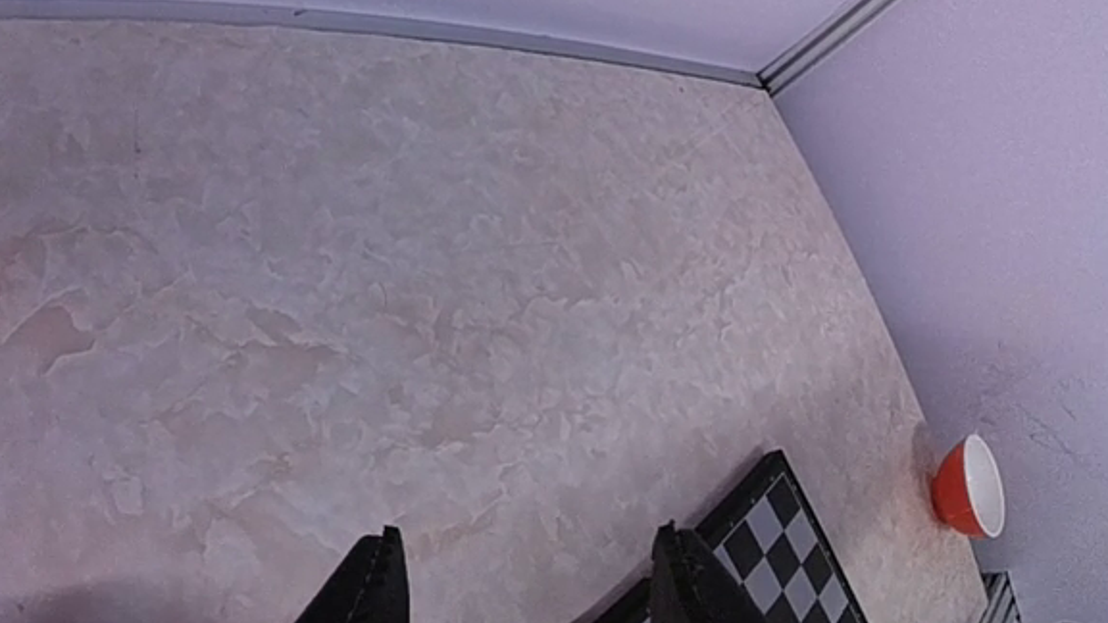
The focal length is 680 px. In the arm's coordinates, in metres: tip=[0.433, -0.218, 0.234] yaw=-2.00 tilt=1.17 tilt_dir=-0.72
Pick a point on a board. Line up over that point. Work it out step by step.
Board: at (791, 533)
Spot straight below the gripper: (242, 603)
Offset right in the picture ≈ 0.365 m
Offset up in the picture ≈ 0.055 m
Picture right, in the arm's axes = (cos(yaw), sin(yaw)) = (cos(-2.00), sin(-2.00)) = (-0.416, -0.909)
Picture up, in the arm's axes = (-sin(yaw), cos(yaw)) = (0.909, -0.416)
Move = offset right · picture right + offset up · picture up = 0.365 · (-0.416, -0.909) + 0.055 · (0.909, -0.416) = (-0.102, -0.355) m
New position = tip + move = (0.433, -0.218) + (-0.102, -0.355) = (0.331, -0.573) m
Distance to move = √((-0.102)² + (-0.355)²) = 0.369 m
Already lined up (within 0.02 m)? 0.369 ≥ 0.02, so no
